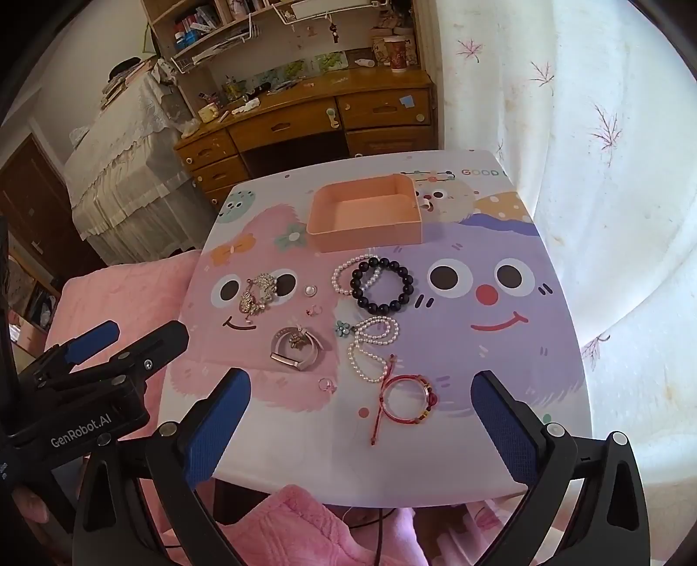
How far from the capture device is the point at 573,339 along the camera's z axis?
11.30 inches

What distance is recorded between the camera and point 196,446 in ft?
0.20

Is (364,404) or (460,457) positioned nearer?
(460,457)

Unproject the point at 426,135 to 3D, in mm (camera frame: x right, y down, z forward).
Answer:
(257, -640, 882)

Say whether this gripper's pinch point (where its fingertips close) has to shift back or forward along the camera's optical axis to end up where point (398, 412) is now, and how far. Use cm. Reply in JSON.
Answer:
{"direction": "forward", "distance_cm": 16.7}

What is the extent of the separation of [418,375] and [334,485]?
17.3cm

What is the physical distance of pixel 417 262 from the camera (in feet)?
1.30

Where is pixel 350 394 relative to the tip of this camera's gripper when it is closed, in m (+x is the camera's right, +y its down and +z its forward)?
(-0.013, 0.082, 0.189)

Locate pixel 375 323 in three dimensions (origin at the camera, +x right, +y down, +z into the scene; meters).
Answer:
(0.021, 0.033, 0.359)

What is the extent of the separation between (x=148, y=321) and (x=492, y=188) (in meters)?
0.97

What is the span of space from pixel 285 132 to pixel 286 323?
0.92 m

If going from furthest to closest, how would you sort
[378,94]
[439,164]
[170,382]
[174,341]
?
[378,94] → [439,164] → [170,382] → [174,341]

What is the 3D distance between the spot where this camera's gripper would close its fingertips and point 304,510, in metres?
0.15

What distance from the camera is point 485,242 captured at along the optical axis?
393 millimetres

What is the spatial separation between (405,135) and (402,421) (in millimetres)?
1000

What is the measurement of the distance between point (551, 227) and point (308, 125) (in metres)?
0.94

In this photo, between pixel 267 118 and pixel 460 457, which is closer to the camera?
pixel 460 457

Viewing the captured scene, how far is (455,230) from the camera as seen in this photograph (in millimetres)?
414

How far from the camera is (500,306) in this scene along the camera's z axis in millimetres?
336

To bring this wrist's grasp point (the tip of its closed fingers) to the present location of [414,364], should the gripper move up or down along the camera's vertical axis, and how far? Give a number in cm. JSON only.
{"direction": "down", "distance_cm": 4.5}

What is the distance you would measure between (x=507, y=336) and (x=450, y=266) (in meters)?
0.13

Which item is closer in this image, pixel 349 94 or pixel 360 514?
pixel 360 514

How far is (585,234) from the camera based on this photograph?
242 mm

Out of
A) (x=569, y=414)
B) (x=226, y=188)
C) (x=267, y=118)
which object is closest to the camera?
(x=569, y=414)

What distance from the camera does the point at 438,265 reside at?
0.39 meters

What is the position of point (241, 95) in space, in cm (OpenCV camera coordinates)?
(-68.6, -118.3, 109.6)

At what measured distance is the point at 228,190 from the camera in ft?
3.90
